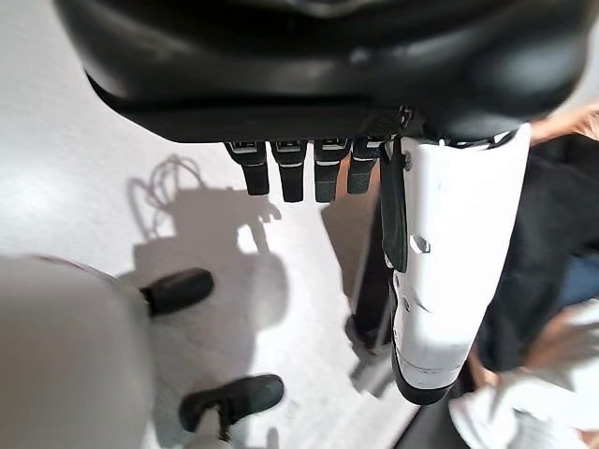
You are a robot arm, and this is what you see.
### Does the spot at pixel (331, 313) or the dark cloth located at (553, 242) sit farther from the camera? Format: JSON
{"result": "spot at pixel (331, 313)"}

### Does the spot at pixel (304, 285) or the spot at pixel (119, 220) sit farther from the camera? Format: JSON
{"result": "spot at pixel (304, 285)"}

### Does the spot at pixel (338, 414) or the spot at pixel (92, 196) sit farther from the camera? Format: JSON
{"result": "spot at pixel (338, 414)"}

